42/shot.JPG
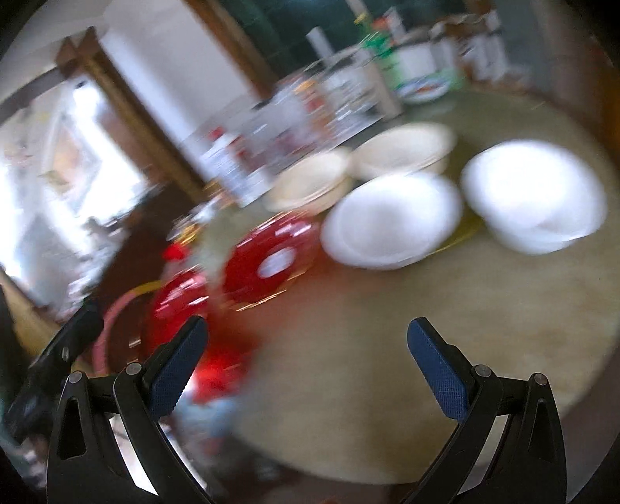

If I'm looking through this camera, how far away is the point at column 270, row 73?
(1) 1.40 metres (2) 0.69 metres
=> (1)
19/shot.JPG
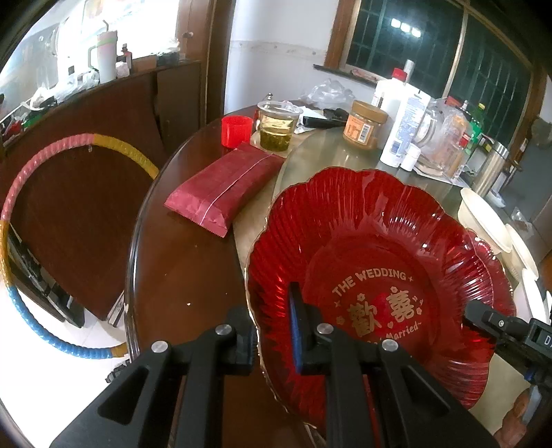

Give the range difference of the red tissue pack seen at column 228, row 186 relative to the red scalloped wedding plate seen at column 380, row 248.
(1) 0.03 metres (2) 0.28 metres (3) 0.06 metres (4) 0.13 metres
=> (3)
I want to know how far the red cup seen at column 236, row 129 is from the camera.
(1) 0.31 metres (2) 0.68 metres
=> (1)
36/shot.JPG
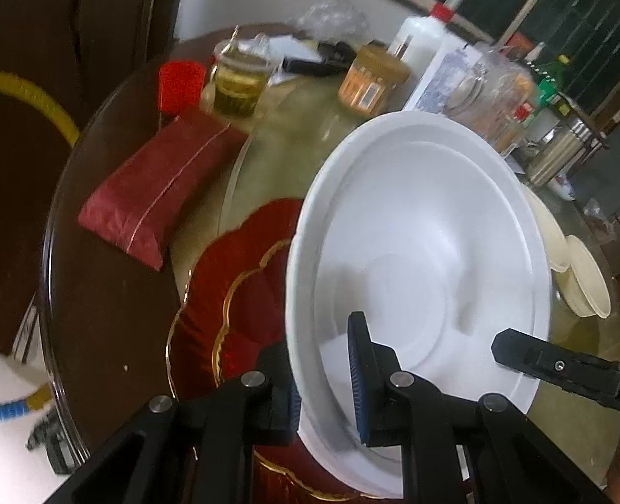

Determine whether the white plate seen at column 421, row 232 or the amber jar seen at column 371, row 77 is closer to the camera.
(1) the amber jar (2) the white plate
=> (2)
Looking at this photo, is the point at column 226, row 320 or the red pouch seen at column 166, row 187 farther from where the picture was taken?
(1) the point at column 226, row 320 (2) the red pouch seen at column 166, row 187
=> (2)
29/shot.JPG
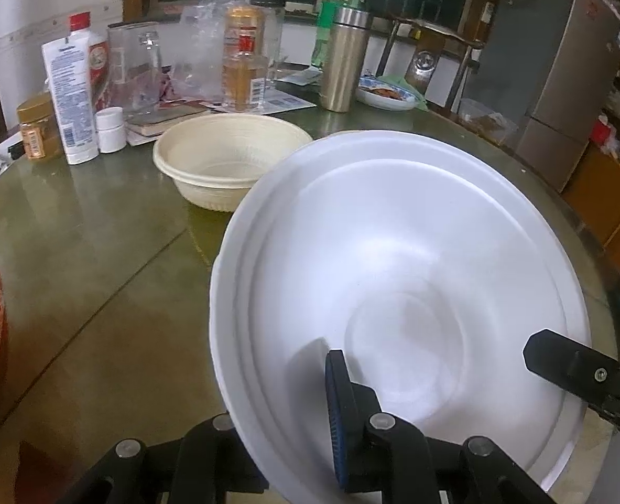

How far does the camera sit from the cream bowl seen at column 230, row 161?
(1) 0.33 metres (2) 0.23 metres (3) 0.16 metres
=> (1)
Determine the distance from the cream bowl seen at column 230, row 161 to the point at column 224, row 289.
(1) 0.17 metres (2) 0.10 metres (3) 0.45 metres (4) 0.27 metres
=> (4)
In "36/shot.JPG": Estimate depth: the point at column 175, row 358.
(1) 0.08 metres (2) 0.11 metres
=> (2)
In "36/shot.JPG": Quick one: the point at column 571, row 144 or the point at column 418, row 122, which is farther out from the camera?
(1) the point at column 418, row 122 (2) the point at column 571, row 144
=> (2)
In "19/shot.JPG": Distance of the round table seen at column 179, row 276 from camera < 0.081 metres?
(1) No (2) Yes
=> (1)
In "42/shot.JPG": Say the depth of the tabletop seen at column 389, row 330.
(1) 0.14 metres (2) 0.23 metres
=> (2)
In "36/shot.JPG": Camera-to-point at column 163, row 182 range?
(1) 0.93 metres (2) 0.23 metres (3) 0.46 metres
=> (2)
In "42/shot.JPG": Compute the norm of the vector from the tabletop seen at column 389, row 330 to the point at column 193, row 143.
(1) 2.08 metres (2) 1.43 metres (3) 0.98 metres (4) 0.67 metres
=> (1)
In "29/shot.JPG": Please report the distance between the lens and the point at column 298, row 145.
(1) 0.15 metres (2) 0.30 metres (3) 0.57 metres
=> (2)
